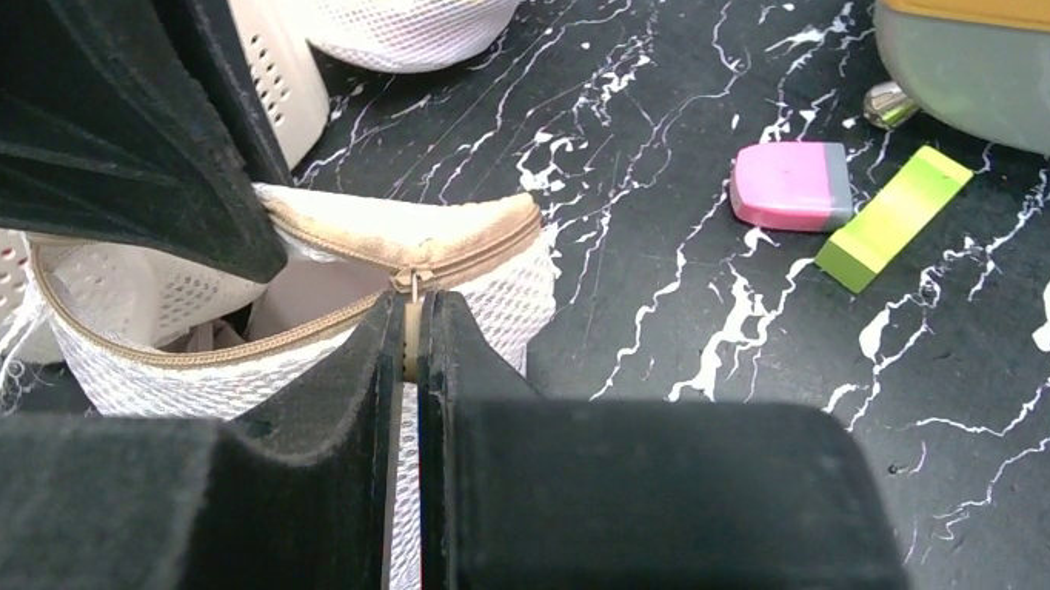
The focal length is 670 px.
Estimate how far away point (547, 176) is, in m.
0.376
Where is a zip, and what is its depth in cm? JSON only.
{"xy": [413, 281], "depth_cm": 14.8}
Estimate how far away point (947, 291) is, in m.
0.312
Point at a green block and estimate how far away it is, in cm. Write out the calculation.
Position in the image: (872, 239)
Opposite edges: (833, 276), (950, 159)
Size in pixels = √((950 − 833)² + (276 − 159)²) = 165 px
Real size ≈ 7.9 cm
Distance from the camera = focal length × real size / size in pixels = 670 × 7.9 / 165 = 32.1 cm
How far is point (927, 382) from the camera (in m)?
0.295
